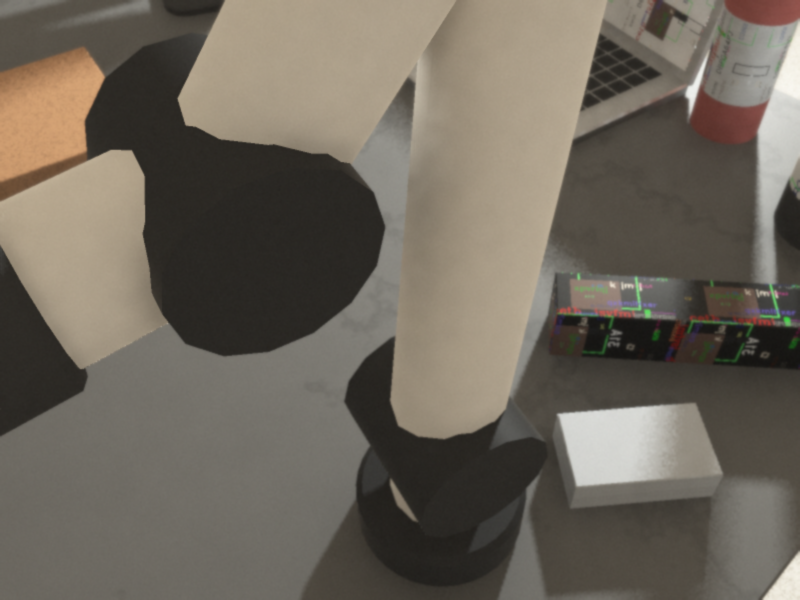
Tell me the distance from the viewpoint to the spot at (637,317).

The camera is separated from the spot at (637,317) by 21.7 in.

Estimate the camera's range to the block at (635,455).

The depth at the block at (635,455) is 19.9 in.

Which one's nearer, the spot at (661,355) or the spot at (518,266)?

Depth-wise, of the spot at (661,355) and the spot at (518,266), the nearer is the spot at (518,266).

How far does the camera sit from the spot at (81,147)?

Along the camera's viewing axis, the spot at (81,147) is 27.9 in out.

